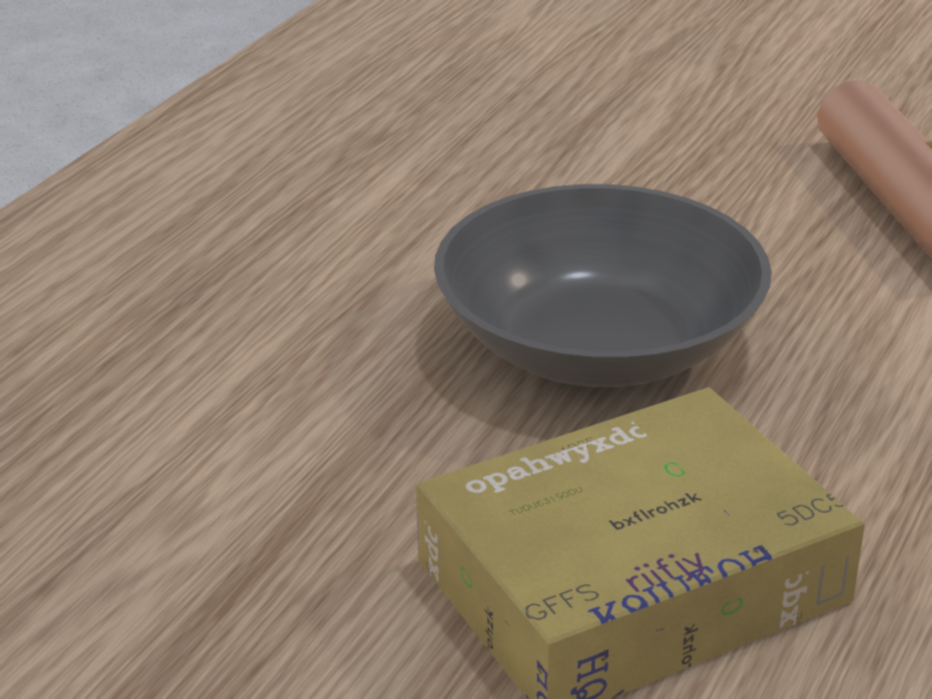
Query: need distance the spot at x=733, y=245 to the box at x=635, y=548
[cm] A rough figure will do.
Result: 16
Query: Give the depth of the bowl at x=602, y=282 relative to the camera. [cm] A rough figure will do.
Result: 59
Query: Camera-to-box at x=635, y=548 range? [cm] A rough figure will do.
Result: 44
Query: How much distance lies between the spot at x=111, y=336 and the bowl at x=602, y=282, point to point? [cm] A rough figure will do.
Result: 16
